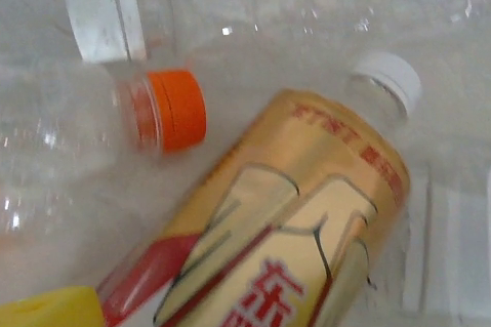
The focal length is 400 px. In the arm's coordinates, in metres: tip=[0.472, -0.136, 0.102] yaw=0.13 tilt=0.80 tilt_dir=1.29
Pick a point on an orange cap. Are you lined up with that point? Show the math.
Orange cap: at (177, 92)
Spot straight below the gripper: (280, 302)
Error right in the picture ~ -0.028 m
Error up in the picture ~ 0.067 m
Picture right, in the arm's axes = (cos(yaw), sin(yaw)) = (cos(0.13), sin(0.13)) = (0.992, 0.130)
Picture up, in the arm's axes = (-sin(yaw), cos(yaw)) = (-0.130, 0.992)
Move = error right * picture right + error up * picture up = -0.028 * (0.992, 0.130) + 0.067 * (-0.130, 0.992) = (-0.036, 0.063) m
New position = tip + move = (0.472, -0.136) + (-0.036, 0.063) = (0.436, -0.073) m
Length of the move = sqrt((-0.036)**2 + 0.063**2) = 0.073 m
Lined up (within 0.02 m)? 0.073 >= 0.02, so no
